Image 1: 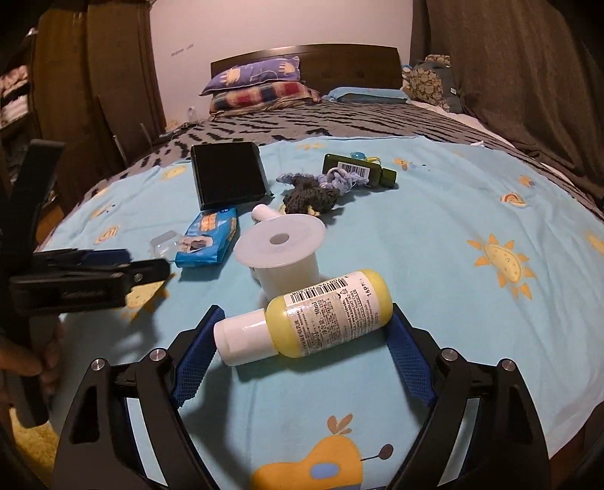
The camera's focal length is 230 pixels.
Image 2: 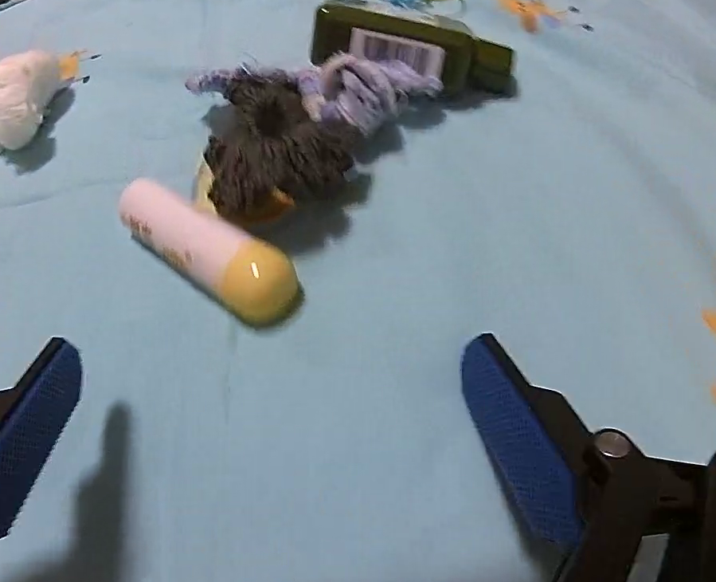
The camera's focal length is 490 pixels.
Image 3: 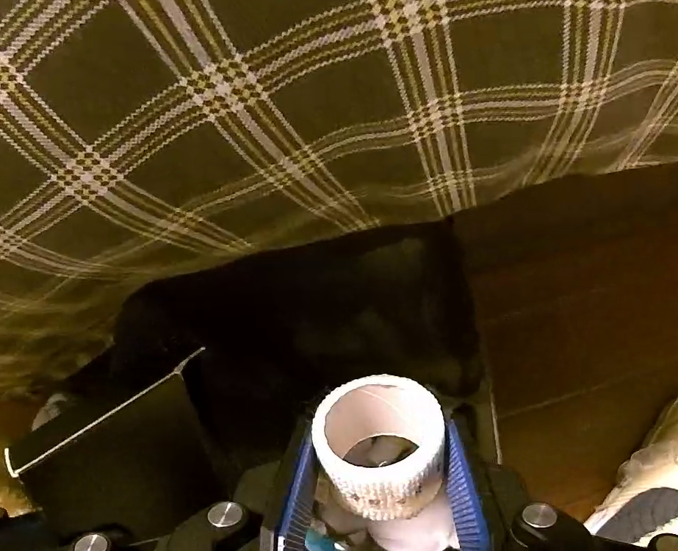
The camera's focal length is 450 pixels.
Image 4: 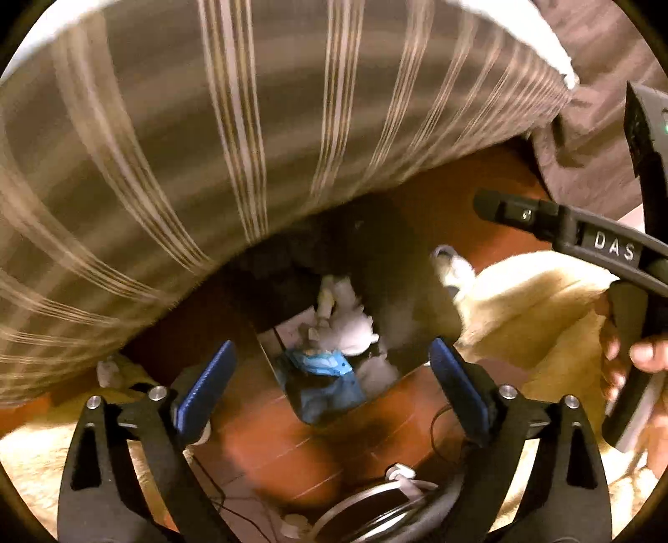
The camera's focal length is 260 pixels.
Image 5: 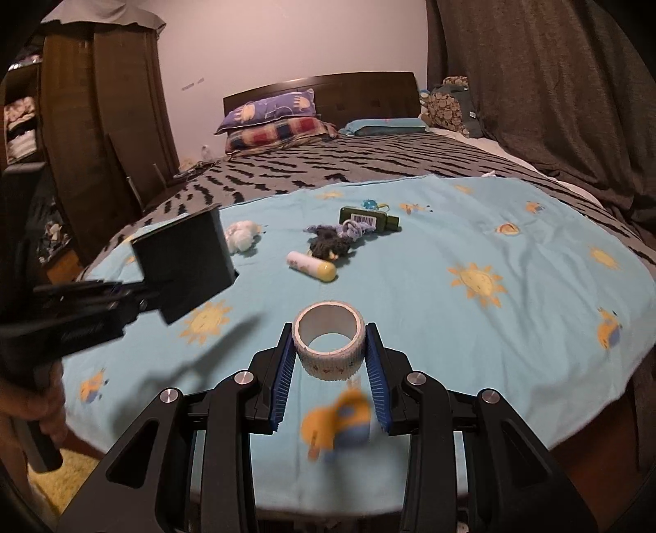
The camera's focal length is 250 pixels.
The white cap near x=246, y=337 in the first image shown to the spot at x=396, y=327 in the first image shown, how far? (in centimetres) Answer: about 6.7 cm
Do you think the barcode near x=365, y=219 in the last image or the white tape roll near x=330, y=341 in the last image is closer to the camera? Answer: the white tape roll
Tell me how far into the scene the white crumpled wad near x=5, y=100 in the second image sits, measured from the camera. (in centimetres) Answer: about 17.2 cm
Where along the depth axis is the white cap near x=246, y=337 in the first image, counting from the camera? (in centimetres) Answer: about 9.4 cm
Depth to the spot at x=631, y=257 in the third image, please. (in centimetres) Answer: about 35.9 cm
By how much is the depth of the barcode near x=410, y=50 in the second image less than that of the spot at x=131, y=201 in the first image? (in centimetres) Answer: 17.8 cm
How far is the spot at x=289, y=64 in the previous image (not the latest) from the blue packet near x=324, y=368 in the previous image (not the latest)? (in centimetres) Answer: about 35.3 cm
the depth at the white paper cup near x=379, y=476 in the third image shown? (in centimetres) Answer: about 9.5 cm
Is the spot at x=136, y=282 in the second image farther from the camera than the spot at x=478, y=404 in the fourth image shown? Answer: yes
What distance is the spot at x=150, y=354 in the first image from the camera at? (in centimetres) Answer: about 6.8 cm
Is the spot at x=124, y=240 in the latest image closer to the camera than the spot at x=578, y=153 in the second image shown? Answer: no
